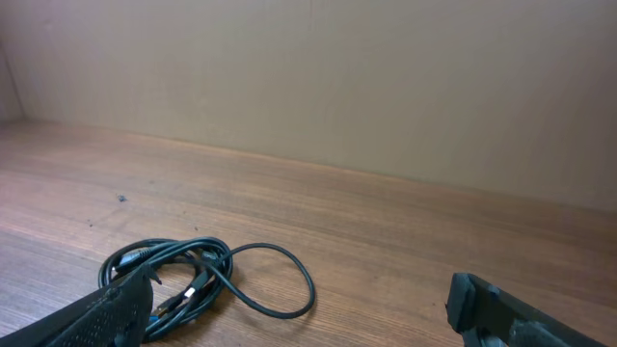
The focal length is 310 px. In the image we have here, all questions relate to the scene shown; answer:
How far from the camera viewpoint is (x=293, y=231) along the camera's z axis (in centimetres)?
43.8

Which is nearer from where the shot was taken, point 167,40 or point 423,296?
point 423,296

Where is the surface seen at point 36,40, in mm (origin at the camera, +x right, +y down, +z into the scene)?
(-665, -326, 766)

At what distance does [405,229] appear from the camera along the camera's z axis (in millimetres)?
453

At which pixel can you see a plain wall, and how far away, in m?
(386,77), 0.557 m

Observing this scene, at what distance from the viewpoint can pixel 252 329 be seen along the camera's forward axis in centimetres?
29.5

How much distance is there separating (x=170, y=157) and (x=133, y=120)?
0.212 meters

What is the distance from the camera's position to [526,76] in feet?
1.610

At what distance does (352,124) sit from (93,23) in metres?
0.627

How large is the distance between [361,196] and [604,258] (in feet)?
1.108

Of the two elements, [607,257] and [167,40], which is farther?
[167,40]

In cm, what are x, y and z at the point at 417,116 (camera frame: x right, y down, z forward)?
(20.4, -10.3, 56.5)

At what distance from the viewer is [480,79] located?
512mm

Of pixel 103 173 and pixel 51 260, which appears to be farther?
pixel 103 173

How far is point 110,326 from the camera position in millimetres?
75

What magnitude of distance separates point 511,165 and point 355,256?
14.11 inches

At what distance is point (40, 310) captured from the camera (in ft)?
0.985

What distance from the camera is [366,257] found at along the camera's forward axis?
1.294ft

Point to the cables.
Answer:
[198,278]
